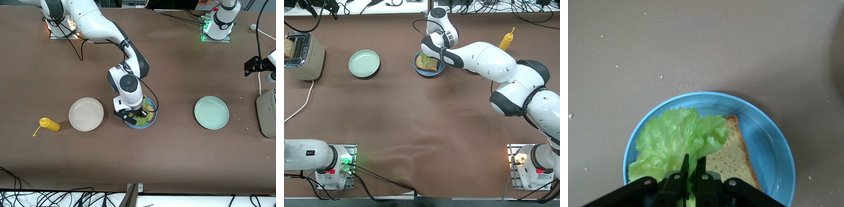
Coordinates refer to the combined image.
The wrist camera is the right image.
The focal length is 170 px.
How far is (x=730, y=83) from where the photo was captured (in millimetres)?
206

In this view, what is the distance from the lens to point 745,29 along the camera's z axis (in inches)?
7.84

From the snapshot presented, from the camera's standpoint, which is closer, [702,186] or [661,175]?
[702,186]

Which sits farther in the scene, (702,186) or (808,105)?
(808,105)

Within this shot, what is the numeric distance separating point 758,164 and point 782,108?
7.4cm

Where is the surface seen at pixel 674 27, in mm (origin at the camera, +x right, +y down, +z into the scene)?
(-40, -96, 207)

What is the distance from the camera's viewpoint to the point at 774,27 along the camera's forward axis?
19.5 cm

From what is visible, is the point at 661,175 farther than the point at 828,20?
No

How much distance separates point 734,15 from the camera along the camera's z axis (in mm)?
199

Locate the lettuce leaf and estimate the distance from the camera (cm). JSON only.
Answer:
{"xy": [680, 141], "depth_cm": 14.3}

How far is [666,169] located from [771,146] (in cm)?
12.1

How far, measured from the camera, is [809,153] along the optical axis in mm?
203

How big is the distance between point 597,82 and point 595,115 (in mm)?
46

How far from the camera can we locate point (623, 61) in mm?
218

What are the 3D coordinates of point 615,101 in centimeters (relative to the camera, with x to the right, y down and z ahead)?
(-12.4, -0.4, 22.4)

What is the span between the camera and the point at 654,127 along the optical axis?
15.6 cm

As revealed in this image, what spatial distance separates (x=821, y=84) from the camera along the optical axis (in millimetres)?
195

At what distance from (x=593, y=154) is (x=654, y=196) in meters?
0.181
